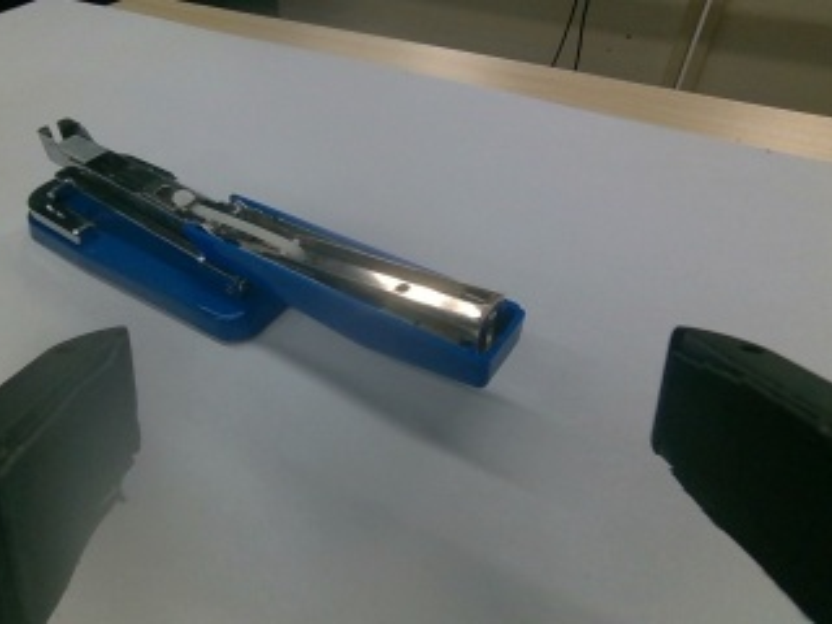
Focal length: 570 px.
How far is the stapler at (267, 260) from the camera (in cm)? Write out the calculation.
Actual span ≈ 4.7 cm
Edge pixels: (234, 340), (287, 213)
Apparent span = √((287 − 234)² + (340 − 213)²) = 138 px
Depth = focal length × actual span ÷ apparent span = 570 × 4.7 ÷ 138 = 19.4 cm
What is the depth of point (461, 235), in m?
0.232
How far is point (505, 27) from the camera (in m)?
1.307
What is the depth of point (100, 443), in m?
0.077
